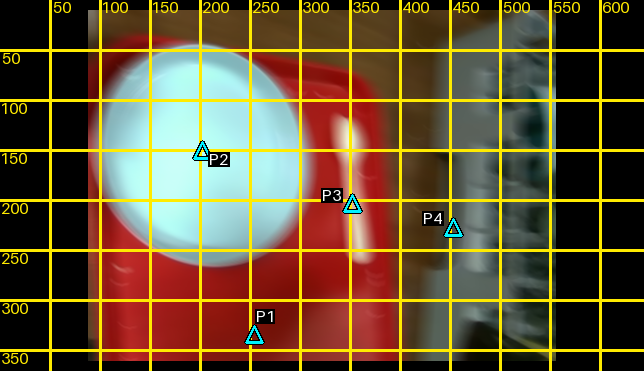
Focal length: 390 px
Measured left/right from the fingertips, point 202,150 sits 63 mm to the left.
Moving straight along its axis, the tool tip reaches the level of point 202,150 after 247 mm.
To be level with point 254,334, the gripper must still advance 192 mm.
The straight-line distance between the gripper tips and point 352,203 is 329 mm.
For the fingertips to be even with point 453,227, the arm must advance 343 mm.
